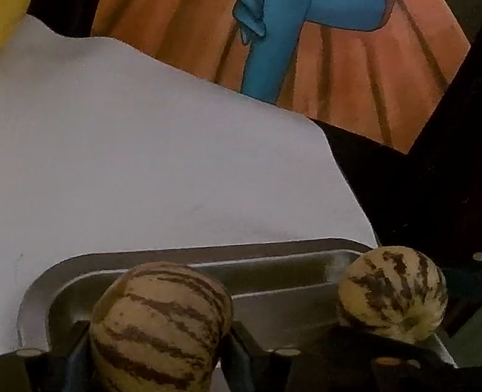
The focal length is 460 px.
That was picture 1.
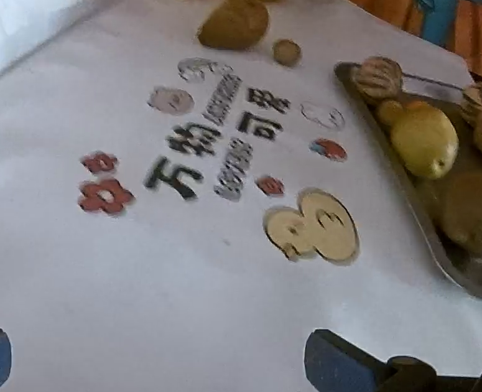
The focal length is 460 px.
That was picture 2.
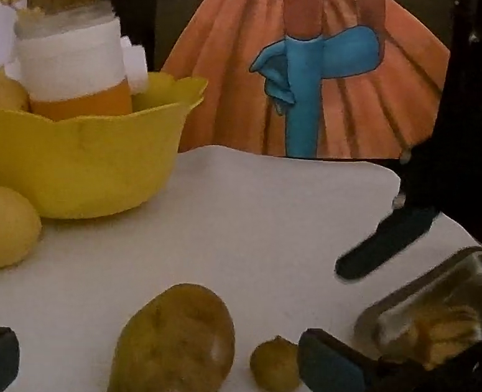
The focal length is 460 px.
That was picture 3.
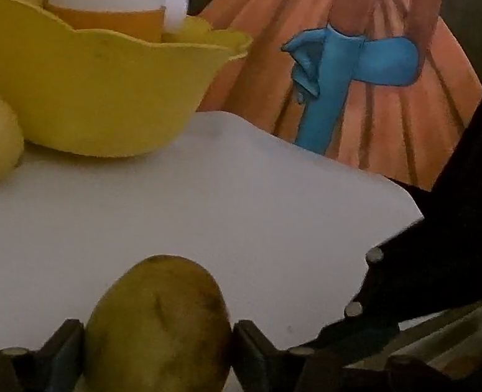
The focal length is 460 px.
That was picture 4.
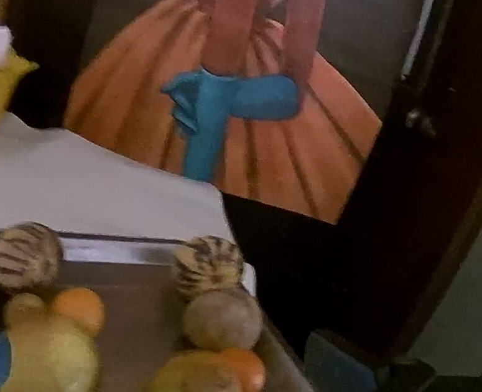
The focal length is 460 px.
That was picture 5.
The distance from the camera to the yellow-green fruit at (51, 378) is 6.9in.
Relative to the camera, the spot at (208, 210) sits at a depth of 21.9in.
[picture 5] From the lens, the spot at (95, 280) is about 12.9in away.
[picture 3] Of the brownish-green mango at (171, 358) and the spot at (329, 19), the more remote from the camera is the spot at (329, 19).
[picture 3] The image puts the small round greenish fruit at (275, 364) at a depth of 8.5in.
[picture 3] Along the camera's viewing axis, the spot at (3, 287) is 10.1in out.
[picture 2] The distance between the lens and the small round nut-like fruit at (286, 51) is 17.8in.
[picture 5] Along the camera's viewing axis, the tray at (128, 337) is 11.2in out.
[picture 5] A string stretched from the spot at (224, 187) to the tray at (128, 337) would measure 25.5in.
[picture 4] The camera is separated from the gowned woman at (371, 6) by 27.0in.
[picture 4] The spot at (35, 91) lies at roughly 9.4in from the camera.
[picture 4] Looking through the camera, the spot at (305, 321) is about 9.7in away.
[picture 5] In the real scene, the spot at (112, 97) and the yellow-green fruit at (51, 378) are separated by 27.9in, point to point.
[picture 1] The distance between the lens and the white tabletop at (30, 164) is 9.4in.
